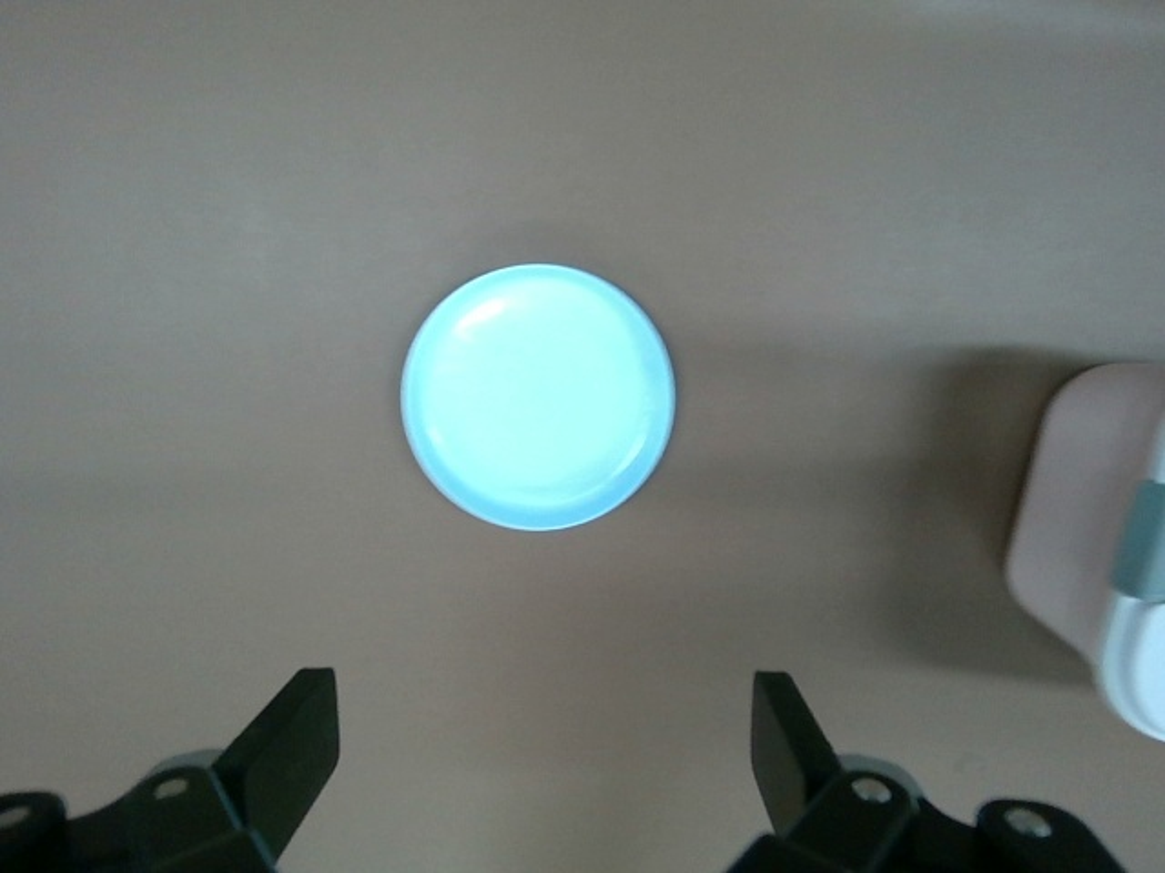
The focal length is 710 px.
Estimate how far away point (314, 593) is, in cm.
52.9
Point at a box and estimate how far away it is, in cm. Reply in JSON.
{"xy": [1111, 546], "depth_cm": 41.5}
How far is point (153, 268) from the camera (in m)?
0.480
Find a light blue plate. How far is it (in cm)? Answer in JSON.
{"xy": [539, 395], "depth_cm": 49.8}
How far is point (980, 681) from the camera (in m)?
0.562
